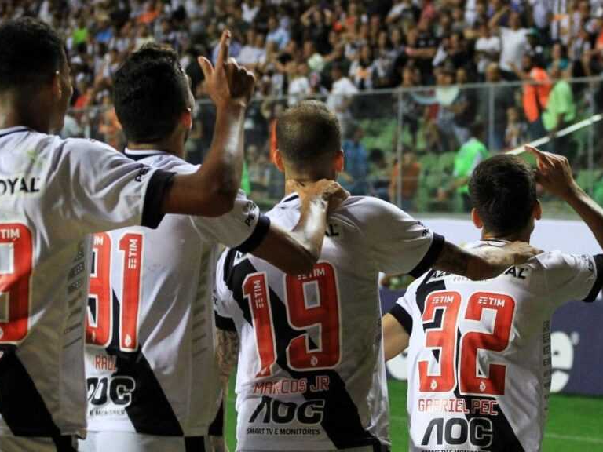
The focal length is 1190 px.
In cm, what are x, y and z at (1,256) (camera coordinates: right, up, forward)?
(-82, -8, 324)

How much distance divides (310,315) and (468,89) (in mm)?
10608

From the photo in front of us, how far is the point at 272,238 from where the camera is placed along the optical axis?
3.54 meters

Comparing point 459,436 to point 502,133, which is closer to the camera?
point 459,436

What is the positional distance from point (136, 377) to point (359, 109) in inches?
452

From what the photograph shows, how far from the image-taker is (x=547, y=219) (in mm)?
13895

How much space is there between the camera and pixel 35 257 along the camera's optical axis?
3.23m

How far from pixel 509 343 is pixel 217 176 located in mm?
1646

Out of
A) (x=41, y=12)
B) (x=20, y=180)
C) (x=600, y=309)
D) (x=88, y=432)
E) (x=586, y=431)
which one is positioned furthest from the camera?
(x=41, y=12)

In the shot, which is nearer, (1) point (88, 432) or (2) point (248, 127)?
(1) point (88, 432)

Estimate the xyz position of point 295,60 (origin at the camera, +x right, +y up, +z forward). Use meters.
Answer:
(-0.10, 2.70, 19.44)

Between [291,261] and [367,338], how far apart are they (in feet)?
2.23

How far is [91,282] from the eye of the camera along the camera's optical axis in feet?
12.9

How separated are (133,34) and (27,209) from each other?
20.6 m

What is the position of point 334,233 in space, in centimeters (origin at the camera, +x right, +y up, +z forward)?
(11, -3, 413)

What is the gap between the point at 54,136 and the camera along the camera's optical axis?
3.35 metres

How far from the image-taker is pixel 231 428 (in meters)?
9.95

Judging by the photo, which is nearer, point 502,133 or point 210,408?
point 210,408

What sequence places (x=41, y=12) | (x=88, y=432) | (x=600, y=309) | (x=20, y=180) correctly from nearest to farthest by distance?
(x=20, y=180) → (x=88, y=432) → (x=600, y=309) → (x=41, y=12)

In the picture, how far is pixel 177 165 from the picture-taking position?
12.6ft

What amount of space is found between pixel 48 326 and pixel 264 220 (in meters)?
0.72

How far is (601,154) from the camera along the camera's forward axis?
44.1 feet

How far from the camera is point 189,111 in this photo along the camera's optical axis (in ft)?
13.2
